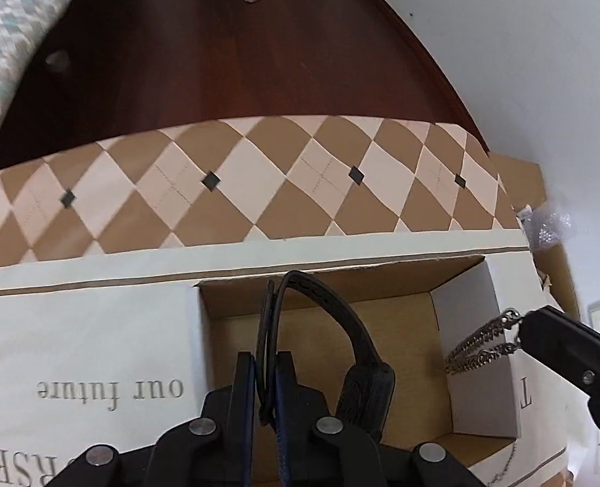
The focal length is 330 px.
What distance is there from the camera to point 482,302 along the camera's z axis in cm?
19.3

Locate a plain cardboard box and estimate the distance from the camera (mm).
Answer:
[399, 334], 232 mm

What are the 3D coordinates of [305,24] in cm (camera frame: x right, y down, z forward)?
(5.1, -90.4, 115.7)

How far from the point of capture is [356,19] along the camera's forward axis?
1.266 meters

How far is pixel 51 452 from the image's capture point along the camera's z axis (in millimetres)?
146

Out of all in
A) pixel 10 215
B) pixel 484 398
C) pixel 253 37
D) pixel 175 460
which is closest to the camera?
pixel 175 460

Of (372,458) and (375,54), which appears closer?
(372,458)

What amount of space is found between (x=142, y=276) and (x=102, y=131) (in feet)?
2.582

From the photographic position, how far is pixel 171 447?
63mm

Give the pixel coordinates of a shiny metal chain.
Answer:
[477, 342]

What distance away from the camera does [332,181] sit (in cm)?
27.4

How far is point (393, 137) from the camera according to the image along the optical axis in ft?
1.027

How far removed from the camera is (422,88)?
1.127 metres

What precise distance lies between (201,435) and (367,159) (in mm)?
269

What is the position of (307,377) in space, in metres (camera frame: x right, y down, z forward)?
(0.006, 0.088, 0.207)

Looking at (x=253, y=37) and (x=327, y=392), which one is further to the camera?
(x=253, y=37)

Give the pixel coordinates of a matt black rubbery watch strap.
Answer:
(342, 318)

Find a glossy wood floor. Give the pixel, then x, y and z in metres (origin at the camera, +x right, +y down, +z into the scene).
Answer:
[258,53], at (-0.124, -0.663, 1.012)

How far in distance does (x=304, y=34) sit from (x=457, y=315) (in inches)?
49.24

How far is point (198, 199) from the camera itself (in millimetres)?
243

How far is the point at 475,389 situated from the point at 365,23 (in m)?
1.554
